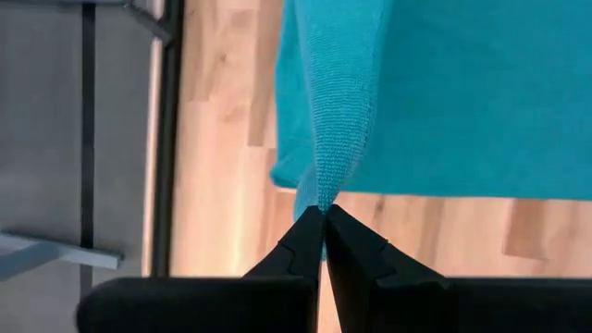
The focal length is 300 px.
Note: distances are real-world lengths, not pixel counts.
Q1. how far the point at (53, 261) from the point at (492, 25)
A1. roughly 2149 millimetres

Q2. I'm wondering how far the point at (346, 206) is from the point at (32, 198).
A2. roughly 1975 millimetres

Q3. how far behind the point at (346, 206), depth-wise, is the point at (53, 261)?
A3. roughly 1266 millimetres

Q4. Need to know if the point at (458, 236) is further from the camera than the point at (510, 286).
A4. yes

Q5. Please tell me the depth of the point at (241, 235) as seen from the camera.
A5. roughly 400 millimetres

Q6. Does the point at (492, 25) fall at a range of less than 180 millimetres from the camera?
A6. no

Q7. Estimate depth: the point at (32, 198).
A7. roughly 1627 millimetres

